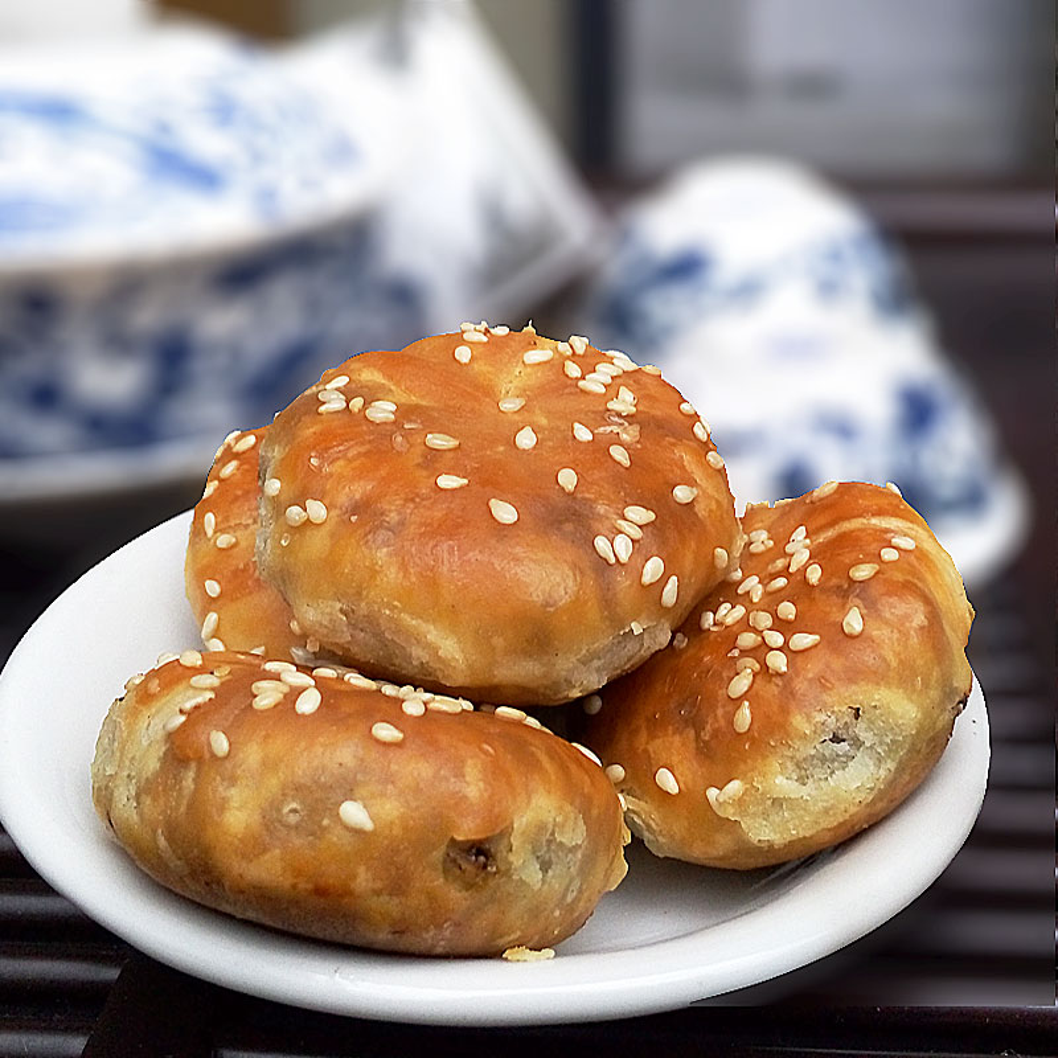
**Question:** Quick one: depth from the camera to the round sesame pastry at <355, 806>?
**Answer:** 24.6 centimeters

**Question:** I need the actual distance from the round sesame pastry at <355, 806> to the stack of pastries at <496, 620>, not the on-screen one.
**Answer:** 3.1 centimeters

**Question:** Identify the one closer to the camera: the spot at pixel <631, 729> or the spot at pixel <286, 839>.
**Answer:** the spot at pixel <286, 839>

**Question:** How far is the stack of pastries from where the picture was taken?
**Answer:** 26.4 centimeters

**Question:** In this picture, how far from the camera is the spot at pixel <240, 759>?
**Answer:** 25.0 centimeters

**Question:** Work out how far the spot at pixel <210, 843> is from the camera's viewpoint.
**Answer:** 24.7 centimeters

